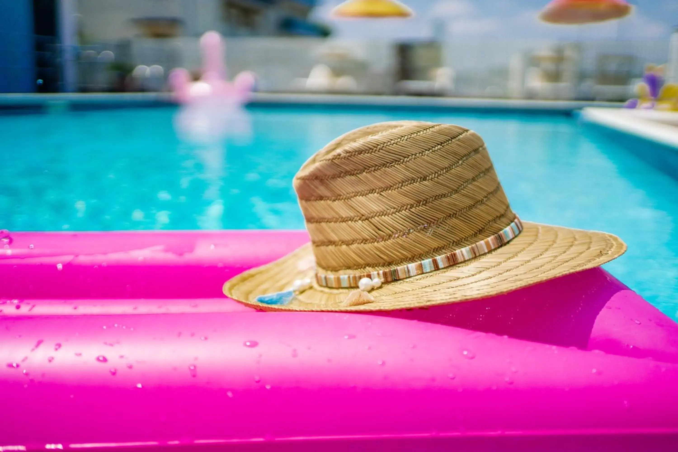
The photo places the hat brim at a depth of 826 millimeters.
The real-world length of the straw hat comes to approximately 347 millimeters.
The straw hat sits 863 millimeters from the camera.
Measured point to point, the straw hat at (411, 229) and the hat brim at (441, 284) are 63 millimeters apart.
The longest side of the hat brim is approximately 340 millimeters.
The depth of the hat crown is 868 millimeters.
